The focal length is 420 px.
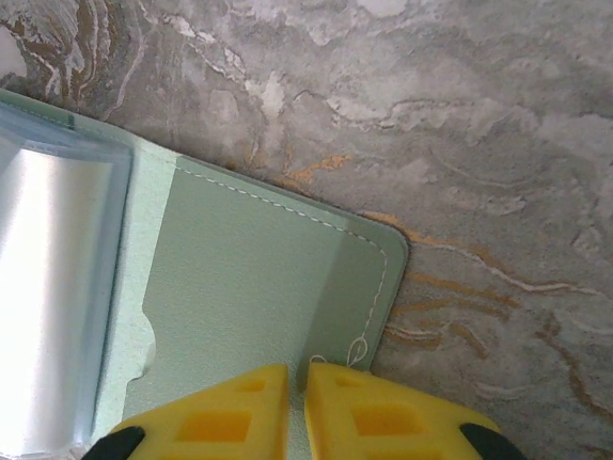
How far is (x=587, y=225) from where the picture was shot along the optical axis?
0.071m

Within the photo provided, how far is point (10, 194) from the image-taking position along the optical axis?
99 millimetres

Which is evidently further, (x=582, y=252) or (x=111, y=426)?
(x=111, y=426)

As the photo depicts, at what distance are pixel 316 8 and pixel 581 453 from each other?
0.099m

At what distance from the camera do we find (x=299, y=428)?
0.324 ft

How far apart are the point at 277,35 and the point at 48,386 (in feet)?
0.361

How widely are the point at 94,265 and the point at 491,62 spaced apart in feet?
0.339

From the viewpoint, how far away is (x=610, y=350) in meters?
0.072

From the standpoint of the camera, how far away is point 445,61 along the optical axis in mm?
77

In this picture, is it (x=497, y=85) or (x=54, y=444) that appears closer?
(x=497, y=85)

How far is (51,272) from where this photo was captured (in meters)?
0.104

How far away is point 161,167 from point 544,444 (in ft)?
0.337

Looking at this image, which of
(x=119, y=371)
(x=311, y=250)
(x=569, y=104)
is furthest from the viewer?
(x=119, y=371)

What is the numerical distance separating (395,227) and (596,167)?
35 mm

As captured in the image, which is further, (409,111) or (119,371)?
(119,371)

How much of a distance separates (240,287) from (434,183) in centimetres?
5.1

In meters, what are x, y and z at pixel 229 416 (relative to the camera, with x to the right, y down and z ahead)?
(-0.013, 0.032, 0.072)

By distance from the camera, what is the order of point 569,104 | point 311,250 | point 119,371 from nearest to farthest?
point 569,104, point 311,250, point 119,371

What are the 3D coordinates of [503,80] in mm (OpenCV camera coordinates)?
(35, -26, 73)

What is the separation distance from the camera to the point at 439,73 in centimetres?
7.7

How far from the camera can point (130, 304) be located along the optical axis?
11.4cm

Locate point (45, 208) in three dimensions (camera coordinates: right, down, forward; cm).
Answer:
(-6.3, -0.5, 9.9)

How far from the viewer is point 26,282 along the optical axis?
104 mm
